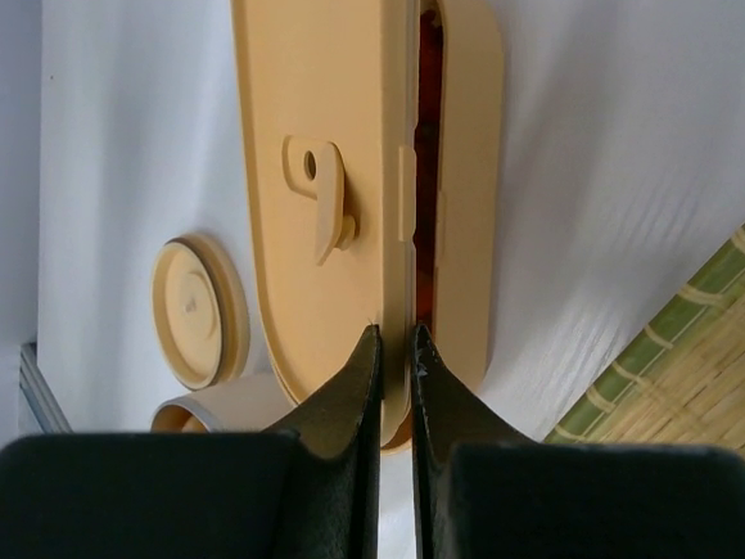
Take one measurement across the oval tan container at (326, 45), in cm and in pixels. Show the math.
Real size: about 9.8 cm
Edge pixels: (249, 199), (495, 199)
Apparent size = 495 - 249 = 246 px
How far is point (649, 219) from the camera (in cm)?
16.3
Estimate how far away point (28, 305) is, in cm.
71.0
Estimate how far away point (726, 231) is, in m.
0.149
